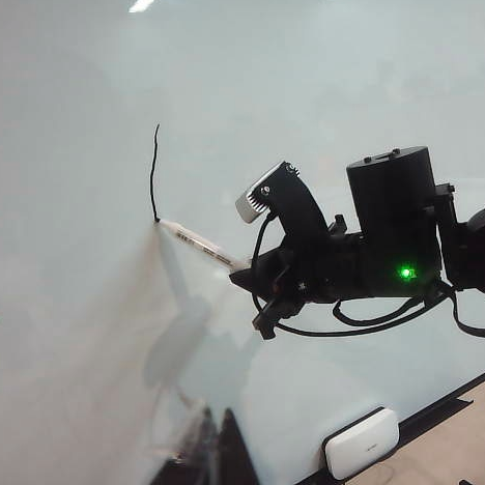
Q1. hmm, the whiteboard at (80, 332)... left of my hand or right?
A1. Left

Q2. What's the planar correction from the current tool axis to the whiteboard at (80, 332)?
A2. 18.5 cm to the left / 25.1 cm down

